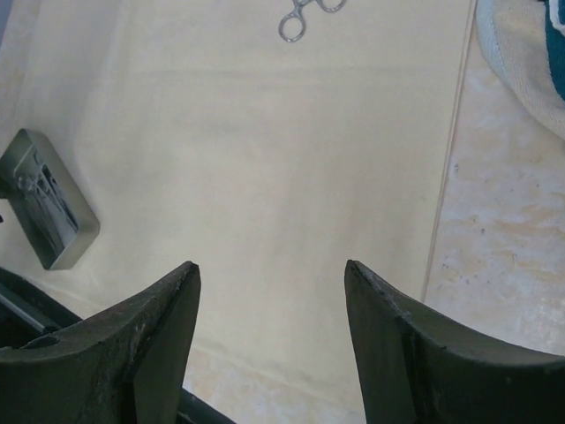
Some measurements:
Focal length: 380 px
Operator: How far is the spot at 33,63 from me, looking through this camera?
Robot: Around 57.6 centimeters.
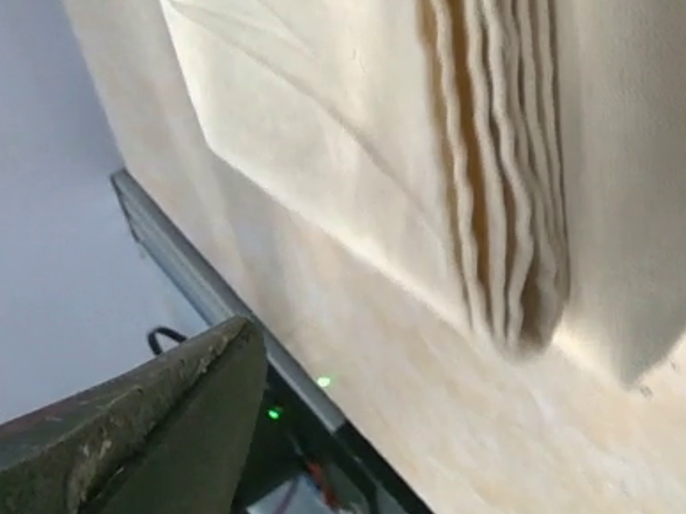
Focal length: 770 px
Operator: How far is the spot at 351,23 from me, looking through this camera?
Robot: Around 15.3 centimeters.
